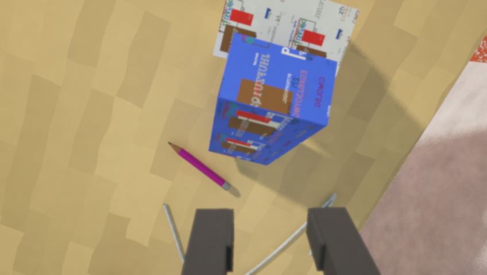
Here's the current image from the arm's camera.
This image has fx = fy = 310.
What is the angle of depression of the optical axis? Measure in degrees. 72 degrees.
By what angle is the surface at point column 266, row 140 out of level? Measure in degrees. 58 degrees.
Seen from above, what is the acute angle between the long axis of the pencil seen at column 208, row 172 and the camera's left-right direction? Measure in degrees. 40 degrees.
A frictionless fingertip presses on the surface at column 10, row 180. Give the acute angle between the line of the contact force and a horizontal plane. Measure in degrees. 90 degrees.
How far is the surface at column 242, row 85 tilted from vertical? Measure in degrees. 58 degrees.
